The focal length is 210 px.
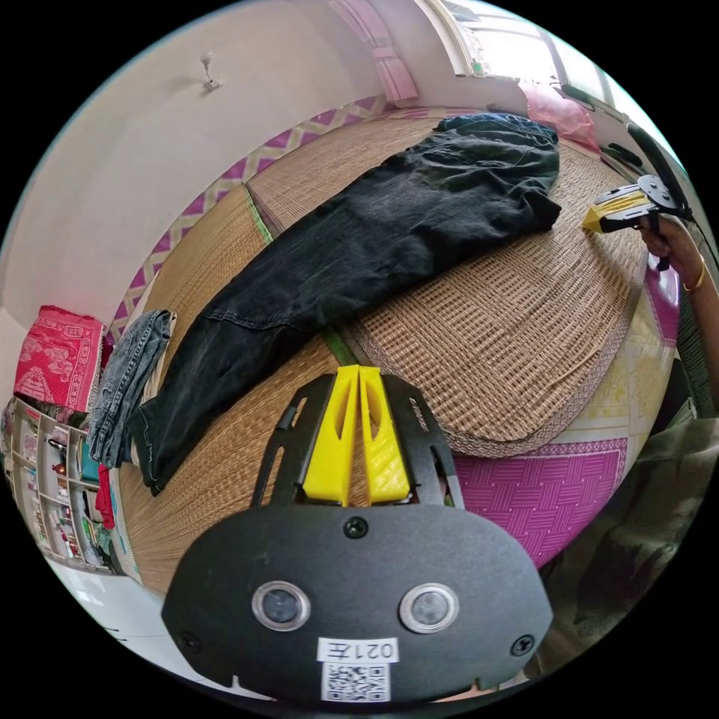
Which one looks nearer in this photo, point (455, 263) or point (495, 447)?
point (495, 447)

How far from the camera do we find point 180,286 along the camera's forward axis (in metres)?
0.580

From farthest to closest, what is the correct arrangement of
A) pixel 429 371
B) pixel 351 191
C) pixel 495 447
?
pixel 351 191
pixel 429 371
pixel 495 447

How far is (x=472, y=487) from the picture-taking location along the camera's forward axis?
14.3 cm

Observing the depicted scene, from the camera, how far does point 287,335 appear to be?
219 mm

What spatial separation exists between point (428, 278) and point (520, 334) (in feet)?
0.375

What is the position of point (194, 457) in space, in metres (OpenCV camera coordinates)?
(-0.247, 0.135, 0.236)

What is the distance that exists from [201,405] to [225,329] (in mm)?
115

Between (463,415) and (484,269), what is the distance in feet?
0.539

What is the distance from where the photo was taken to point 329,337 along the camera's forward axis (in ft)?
0.757

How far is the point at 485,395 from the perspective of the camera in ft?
0.511

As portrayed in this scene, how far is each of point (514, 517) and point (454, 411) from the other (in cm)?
11.1

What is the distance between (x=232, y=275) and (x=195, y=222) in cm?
183.1

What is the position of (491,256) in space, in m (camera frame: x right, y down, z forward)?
(0.154, -0.130, 0.201)

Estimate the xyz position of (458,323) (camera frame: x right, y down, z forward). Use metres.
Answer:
(0.094, -0.042, 0.189)

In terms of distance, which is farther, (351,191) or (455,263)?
(351,191)

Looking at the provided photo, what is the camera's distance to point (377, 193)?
30.7 cm

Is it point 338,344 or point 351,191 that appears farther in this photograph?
point 351,191

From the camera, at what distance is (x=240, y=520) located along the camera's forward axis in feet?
0.146

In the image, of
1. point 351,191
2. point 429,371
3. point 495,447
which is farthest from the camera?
point 351,191

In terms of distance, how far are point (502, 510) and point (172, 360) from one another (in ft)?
1.801

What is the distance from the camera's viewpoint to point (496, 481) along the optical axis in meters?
0.138

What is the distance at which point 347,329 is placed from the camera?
8.99 inches
